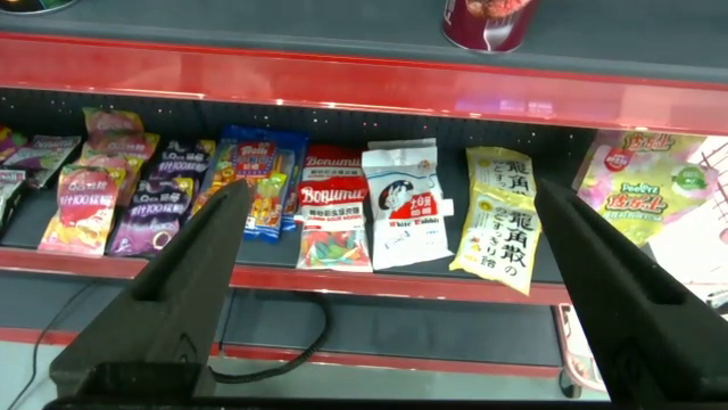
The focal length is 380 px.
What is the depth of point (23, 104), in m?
0.759
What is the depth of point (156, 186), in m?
0.696
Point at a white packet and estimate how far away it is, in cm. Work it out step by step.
Location: (405, 189)
Edges: (402, 149), (415, 262)
Span in the image = sqrt((415 - 402)^2 + (262 - 149)^2) = 114 px
Physical span: about 20.9 cm
Depth = focal length * physical span / span in the image = 380 * 20.9 / 114 = 69.7 cm
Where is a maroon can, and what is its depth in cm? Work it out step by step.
Location: (484, 23)
Edges: (443, 26), (527, 26)
Span in the image = 527 - 443 = 84 px
Physical span: about 6.1 cm
Depth = focal length * physical span / span in the image = 380 * 6.1 / 84 = 27.6 cm
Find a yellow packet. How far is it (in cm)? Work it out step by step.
Location: (502, 231)
Edges: (464, 227), (536, 248)
Span in the image = sqrt((536 - 464)^2 + (248 - 227)^2) = 75 px
Physical span: about 12.7 cm
Depth = focal length * physical span / span in the image = 380 * 12.7 / 75 = 64.3 cm
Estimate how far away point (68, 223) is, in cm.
64.9
